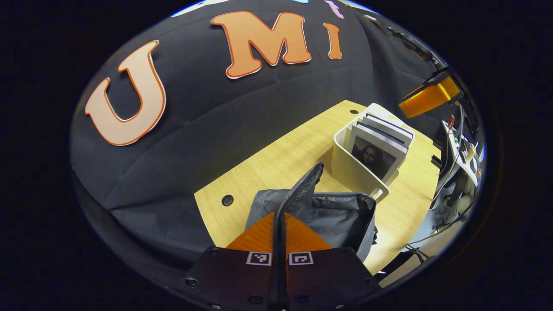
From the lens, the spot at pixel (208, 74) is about 27.6 centimetres away.
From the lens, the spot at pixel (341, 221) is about 33.9 centimetres away.
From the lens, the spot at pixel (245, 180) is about 56.5 centimetres away.
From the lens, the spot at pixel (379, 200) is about 32.4 centimetres away.
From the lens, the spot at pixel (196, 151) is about 42.9 centimetres away.
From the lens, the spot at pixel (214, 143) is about 45.9 centimetres away.
